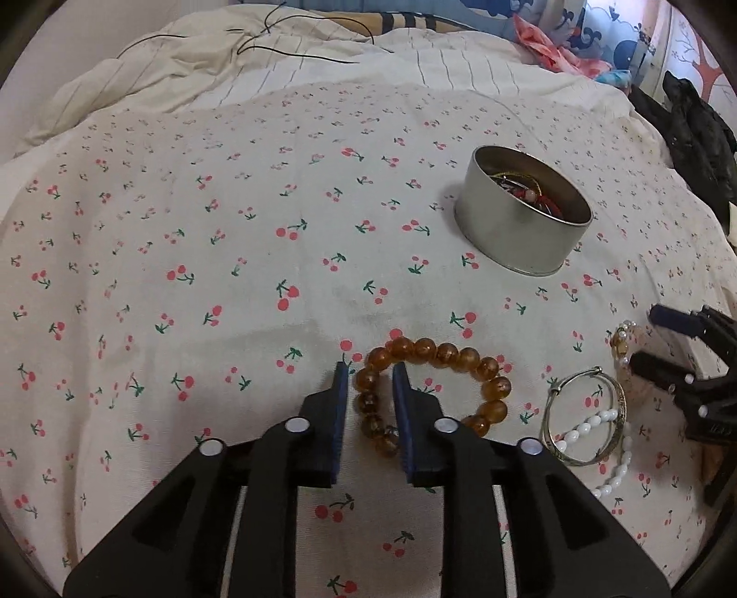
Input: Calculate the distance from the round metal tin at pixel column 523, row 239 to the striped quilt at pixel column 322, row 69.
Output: ~18.5 in.
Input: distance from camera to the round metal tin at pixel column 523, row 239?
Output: ~6.1 in.
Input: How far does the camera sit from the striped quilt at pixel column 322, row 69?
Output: ~14.9 in.
